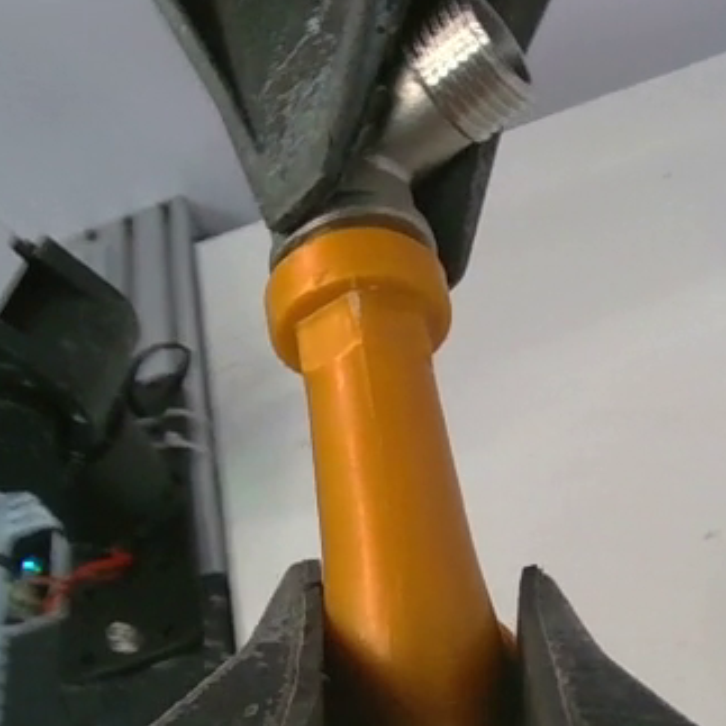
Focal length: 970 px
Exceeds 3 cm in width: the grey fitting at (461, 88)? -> no
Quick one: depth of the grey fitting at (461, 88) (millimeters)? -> ~141 mm
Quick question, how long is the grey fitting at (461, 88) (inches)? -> ~1.0 in
